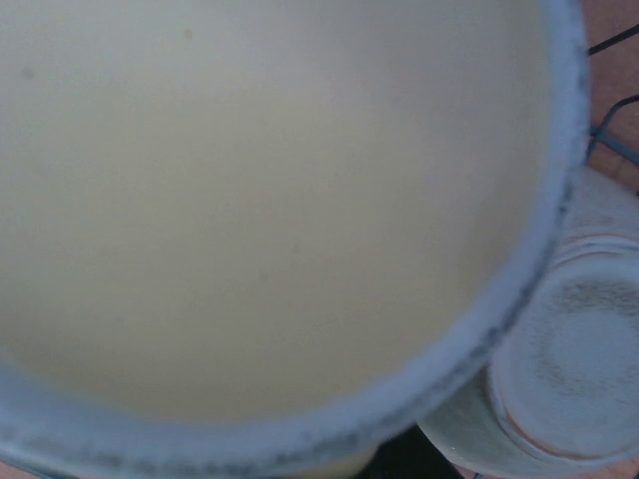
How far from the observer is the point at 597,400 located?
10.2cm

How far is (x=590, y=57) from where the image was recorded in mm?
166

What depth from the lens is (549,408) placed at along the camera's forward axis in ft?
0.332

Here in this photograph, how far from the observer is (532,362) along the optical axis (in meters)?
0.099

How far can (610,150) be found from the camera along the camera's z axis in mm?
174

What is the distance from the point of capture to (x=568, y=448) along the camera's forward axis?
0.103 metres

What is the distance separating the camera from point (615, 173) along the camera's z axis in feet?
0.576

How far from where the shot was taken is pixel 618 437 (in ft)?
0.340

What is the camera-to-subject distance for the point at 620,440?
104 millimetres
